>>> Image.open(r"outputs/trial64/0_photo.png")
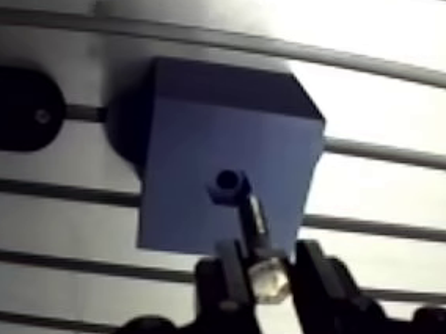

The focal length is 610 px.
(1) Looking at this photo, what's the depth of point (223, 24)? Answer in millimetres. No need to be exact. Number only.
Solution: 306
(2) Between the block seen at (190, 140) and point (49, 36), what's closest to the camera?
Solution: block seen at (190, 140)
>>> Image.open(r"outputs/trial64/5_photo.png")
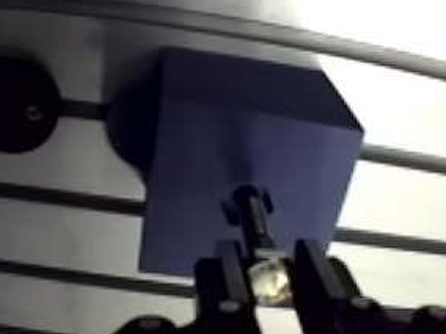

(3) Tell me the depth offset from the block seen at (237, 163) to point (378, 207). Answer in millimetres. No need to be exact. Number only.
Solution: 96
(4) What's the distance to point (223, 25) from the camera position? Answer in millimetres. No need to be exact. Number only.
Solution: 270
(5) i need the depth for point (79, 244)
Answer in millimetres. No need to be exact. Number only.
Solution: 314
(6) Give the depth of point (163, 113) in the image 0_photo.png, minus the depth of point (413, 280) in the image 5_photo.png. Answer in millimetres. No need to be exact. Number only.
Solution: -89
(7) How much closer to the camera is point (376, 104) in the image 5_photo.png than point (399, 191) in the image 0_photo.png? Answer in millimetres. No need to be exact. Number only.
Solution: 71
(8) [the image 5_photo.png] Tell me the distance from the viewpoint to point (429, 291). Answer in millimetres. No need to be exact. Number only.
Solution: 345
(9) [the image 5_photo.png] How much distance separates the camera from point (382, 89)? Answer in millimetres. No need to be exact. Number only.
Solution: 284
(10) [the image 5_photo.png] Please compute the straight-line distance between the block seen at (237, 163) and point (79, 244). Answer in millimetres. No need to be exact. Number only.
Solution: 132
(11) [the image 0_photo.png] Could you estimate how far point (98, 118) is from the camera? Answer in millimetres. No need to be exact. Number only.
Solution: 327
